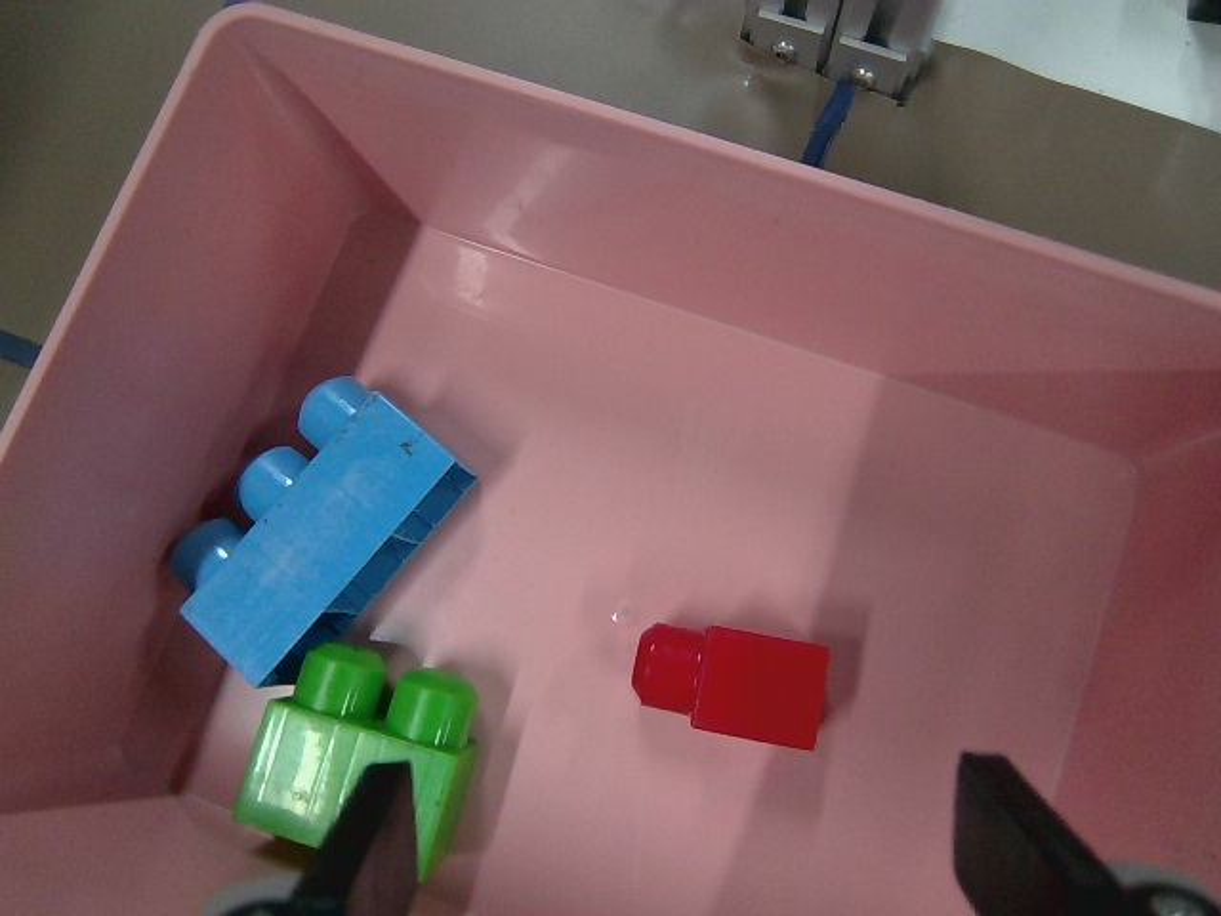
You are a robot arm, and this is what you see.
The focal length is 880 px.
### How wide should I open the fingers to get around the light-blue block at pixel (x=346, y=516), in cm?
6.1 cm or so.

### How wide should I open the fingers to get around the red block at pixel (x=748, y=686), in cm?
3.1 cm or so.

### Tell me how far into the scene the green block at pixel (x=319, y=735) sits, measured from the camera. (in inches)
Roughly 10.8 in from the viewpoint.

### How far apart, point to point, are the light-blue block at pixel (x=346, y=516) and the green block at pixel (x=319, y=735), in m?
Estimated: 0.068 m.

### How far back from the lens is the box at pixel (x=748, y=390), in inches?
Roughly 12.5 in.

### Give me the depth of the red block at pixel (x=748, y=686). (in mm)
Close to 266 mm.

